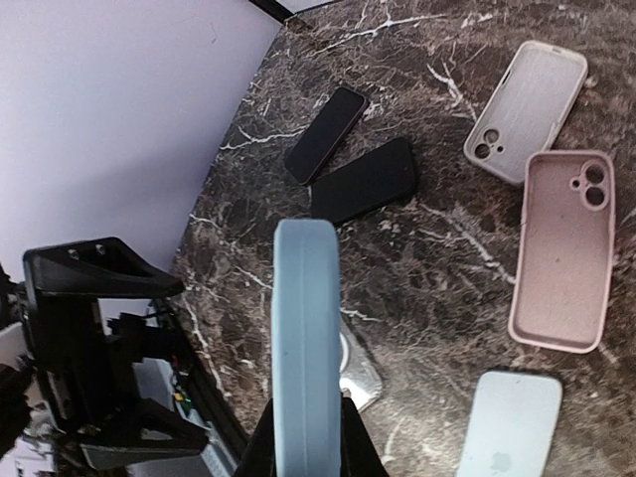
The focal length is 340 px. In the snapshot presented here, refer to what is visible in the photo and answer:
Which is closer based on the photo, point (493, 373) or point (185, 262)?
point (493, 373)

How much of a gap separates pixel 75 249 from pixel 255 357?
0.33 m

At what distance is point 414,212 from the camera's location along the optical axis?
327 mm

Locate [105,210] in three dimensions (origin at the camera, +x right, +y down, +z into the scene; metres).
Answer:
(-0.441, -0.063, 0.650)

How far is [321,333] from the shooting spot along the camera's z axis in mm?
59

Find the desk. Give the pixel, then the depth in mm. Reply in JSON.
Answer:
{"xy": [427, 247], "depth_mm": 307}

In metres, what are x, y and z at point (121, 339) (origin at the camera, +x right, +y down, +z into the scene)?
(-0.124, 0.066, 0.196)

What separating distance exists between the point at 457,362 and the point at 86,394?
277 millimetres

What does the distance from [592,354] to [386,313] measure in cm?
19.4

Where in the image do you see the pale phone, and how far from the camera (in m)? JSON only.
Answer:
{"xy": [512, 418], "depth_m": 0.203}

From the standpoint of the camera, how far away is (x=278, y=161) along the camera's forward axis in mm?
525

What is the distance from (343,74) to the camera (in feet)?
1.53

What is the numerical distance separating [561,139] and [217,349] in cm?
53.4

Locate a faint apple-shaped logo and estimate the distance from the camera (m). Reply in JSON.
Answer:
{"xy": [495, 462], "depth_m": 0.198}

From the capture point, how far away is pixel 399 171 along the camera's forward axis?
0.34 m

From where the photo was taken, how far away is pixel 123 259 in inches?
6.86

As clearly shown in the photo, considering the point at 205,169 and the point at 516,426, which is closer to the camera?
the point at 516,426

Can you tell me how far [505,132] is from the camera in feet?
0.88

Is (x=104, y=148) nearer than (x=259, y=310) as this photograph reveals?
No

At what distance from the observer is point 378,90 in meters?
0.41
